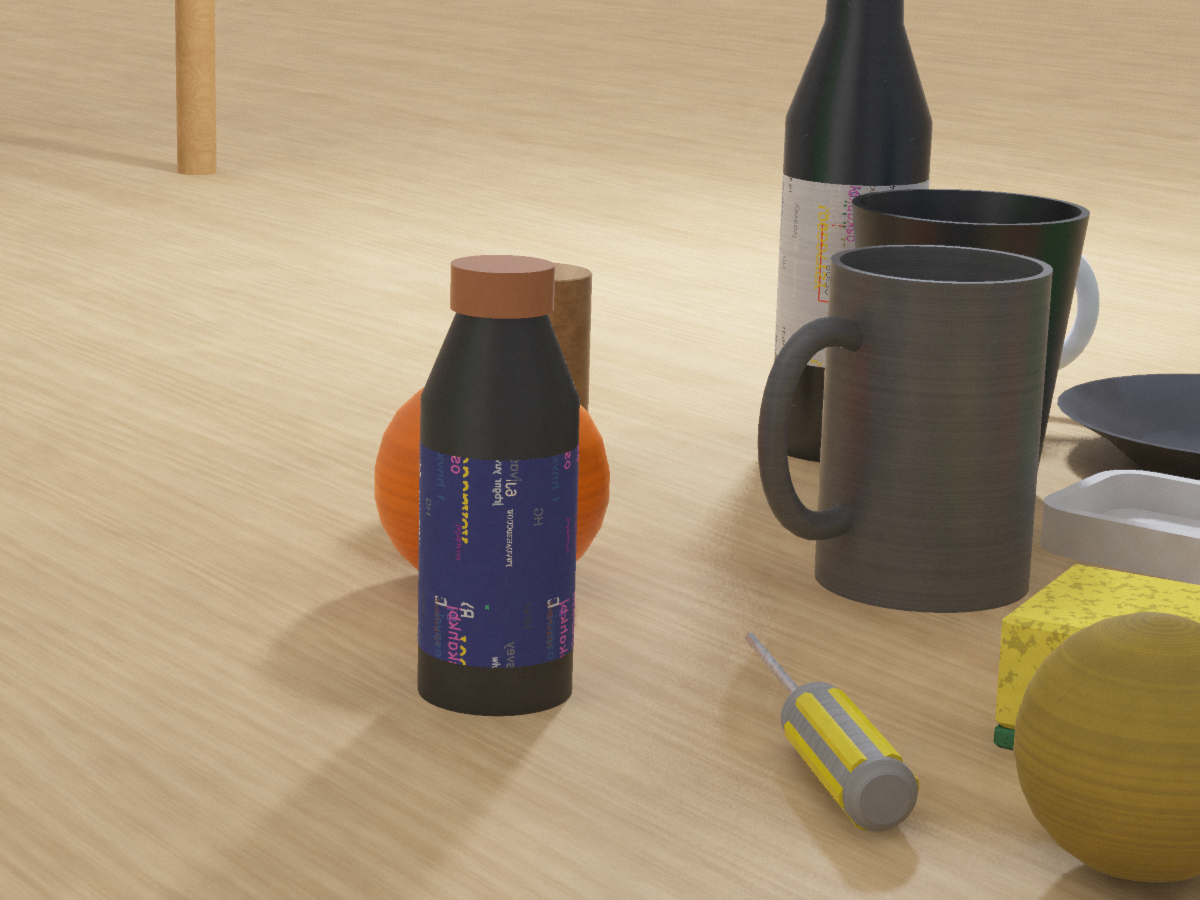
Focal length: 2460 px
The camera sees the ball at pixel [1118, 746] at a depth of 583 millimeters.
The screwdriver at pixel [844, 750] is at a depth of 644 millimeters.
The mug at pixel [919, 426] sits 807 millimeters from the camera.
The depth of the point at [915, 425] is 807 millimeters.
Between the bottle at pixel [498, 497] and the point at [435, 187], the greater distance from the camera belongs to the point at [435, 187].
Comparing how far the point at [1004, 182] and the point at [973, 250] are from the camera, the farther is the point at [1004, 182].
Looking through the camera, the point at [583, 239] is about 1534 millimeters away.
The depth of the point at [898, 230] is 917 millimeters.
